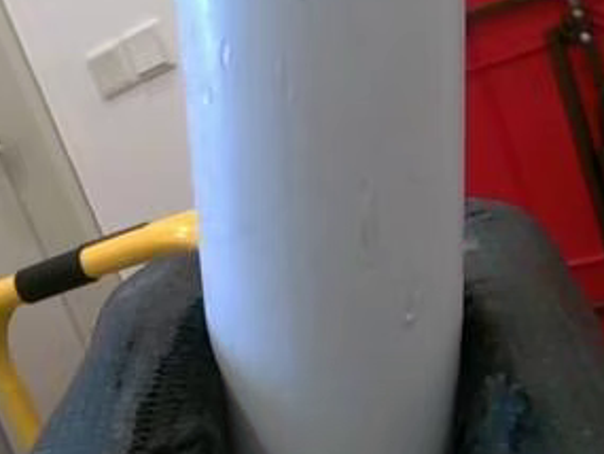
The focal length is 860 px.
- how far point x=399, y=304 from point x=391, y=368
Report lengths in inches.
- 0.2 inches
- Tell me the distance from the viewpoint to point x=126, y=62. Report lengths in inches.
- 53.2 inches
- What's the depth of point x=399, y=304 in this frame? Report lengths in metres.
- 0.067 metres
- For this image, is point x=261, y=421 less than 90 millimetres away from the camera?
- yes
